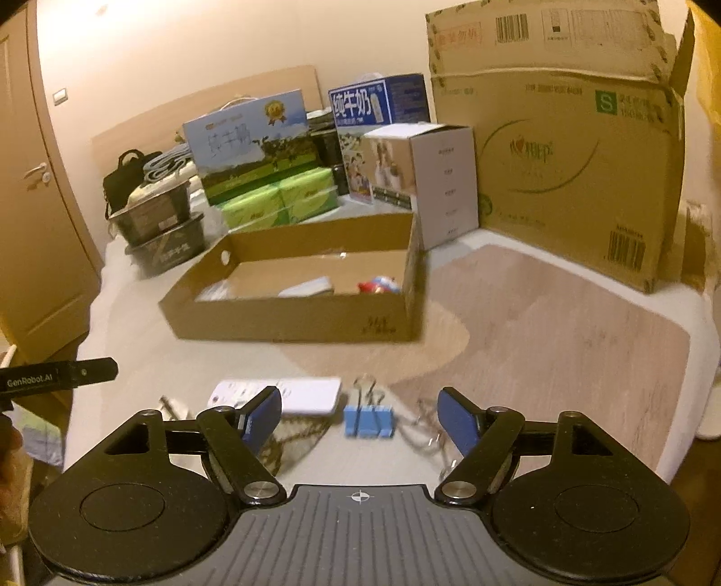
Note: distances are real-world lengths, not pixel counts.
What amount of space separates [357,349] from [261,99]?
0.60 meters

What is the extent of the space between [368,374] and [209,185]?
0.57m

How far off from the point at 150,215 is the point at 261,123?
1.032 feet

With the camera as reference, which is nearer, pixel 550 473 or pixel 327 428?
pixel 550 473

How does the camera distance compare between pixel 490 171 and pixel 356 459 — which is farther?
pixel 490 171

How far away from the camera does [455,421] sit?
10.5cm

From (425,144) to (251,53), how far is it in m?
1.72

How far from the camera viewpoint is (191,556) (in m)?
0.04

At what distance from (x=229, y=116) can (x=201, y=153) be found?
9.8cm

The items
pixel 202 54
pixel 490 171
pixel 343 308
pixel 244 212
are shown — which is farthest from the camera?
pixel 202 54

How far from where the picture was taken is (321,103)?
1.76 metres

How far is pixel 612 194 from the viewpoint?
0.32 m

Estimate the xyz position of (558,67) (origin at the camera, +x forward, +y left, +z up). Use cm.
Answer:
(28.5, -25.0, 30.8)

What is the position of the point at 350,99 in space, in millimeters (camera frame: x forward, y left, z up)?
(597, 20, 436)

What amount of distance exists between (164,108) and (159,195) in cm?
120.4

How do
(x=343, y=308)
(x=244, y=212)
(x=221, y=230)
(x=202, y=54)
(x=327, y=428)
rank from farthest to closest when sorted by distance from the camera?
(x=202, y=54) > (x=221, y=230) > (x=244, y=212) > (x=343, y=308) > (x=327, y=428)

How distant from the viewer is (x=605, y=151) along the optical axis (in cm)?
29.9

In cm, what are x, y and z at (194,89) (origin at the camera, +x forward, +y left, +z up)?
(134.5, 88.3, 118.6)

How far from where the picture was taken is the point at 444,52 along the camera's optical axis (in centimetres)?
42.1

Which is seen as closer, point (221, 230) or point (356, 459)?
point (356, 459)

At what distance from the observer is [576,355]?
0.970 feet

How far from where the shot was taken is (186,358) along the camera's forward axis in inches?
15.92

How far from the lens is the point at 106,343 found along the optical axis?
0.48 metres
